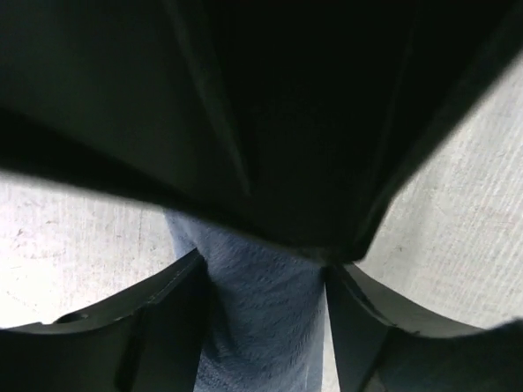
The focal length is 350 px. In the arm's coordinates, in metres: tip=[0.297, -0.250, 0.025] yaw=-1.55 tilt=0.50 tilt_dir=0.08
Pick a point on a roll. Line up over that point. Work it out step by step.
Roll: pixel (260, 344)
Where the gripper would land: (268, 255)
Offset right in the image ≈ 0.000 m
Offset up in the image ≈ -0.022 m
Image right, in the arm's axes = (cos(yaw), sin(yaw)) = (cos(-1.55), sin(-1.55)) = (0.021, -1.000)
Image up, in the arm's axes = (-sin(yaw), cos(yaw)) = (1.000, 0.021)
Move = offset right × image right + offset up × image up = 0.000 × (0.021, -1.000) + (-0.022) × (1.000, 0.021) = (-0.022, 0.000) m
Goal = tip + move = (0.297, -0.250) + (-0.022, 0.000) = (0.275, -0.250) m
Distance to move = √((-0.022)² + 0.000²) = 0.022 m
Lined up already (within 0.02 m)? 0.022 ≥ 0.02, so no
